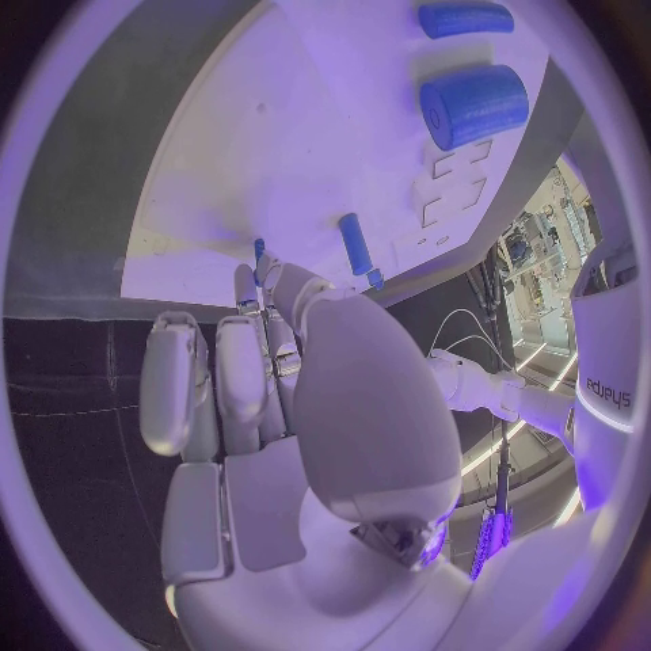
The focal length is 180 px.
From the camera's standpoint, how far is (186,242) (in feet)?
0.374

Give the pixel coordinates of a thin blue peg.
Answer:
(259, 251)

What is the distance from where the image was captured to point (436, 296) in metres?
0.657

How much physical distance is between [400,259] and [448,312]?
21.53 inches

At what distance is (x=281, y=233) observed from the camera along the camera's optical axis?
0.151m

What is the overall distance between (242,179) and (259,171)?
0.012 meters

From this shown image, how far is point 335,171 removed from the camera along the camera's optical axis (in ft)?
0.351

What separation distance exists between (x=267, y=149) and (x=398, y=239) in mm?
180

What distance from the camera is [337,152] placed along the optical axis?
0.094m

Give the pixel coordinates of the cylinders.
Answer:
[474, 106]

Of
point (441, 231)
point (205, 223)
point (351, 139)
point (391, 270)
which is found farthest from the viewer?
point (391, 270)

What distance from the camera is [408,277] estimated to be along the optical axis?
407mm

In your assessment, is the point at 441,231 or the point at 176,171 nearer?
the point at 176,171

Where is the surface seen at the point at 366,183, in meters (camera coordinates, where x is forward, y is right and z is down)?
(0.123, 0.036, -0.088)

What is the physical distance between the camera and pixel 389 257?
245 millimetres

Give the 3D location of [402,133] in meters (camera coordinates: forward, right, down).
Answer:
(0.086, 0.053, -0.099)

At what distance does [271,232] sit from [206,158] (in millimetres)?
78

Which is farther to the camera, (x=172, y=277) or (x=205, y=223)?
(x=172, y=277)

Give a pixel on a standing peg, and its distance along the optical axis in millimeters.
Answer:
[356,246], 132 millimeters

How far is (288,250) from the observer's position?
0.577 feet
